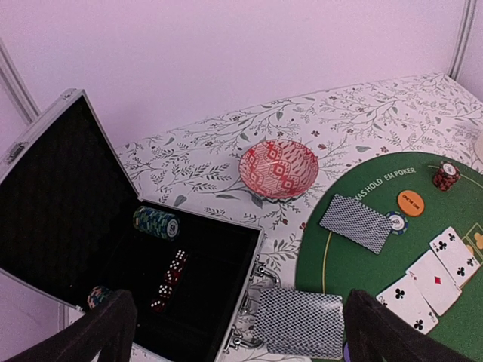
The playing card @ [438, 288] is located 334 mm from the end effector's fingertips.
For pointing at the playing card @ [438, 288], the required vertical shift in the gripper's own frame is down.
